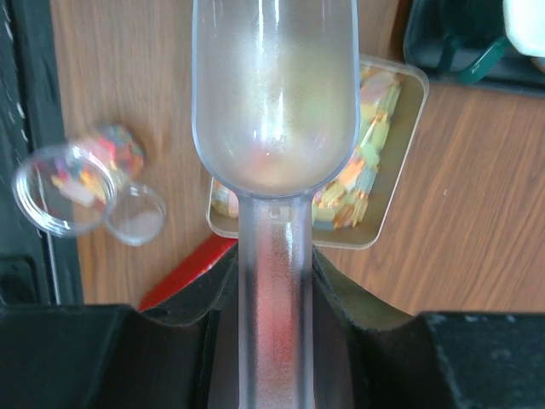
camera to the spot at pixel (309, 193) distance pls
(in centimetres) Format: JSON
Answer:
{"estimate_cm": 11.3}
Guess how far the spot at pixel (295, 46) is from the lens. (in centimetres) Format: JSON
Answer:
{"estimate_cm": 10.2}
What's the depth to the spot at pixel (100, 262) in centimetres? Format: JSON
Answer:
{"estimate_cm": 38.7}
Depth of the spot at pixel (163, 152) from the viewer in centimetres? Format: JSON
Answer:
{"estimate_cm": 34.7}
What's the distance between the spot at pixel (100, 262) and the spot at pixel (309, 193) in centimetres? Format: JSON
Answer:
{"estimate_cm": 35.7}
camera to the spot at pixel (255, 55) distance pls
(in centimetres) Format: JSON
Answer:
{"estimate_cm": 10.2}
